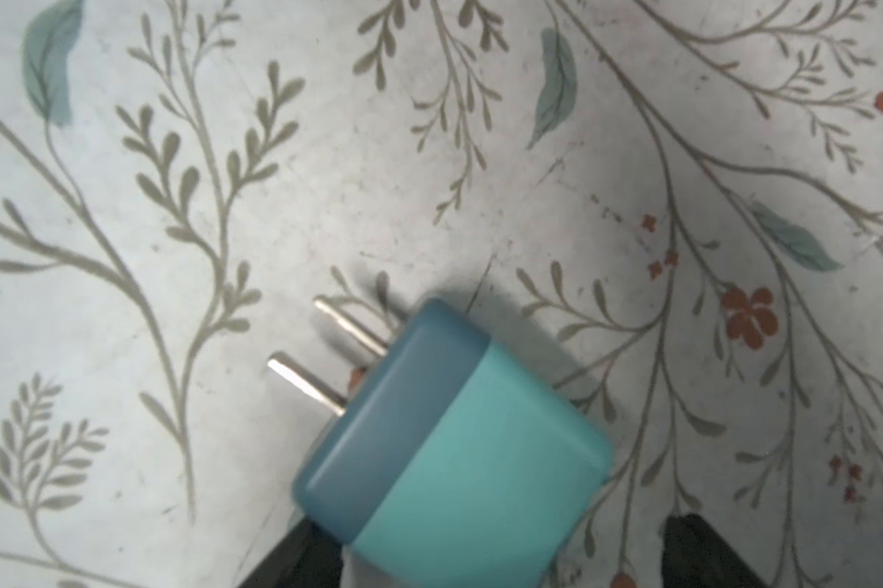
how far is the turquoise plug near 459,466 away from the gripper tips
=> Approx. 21 mm
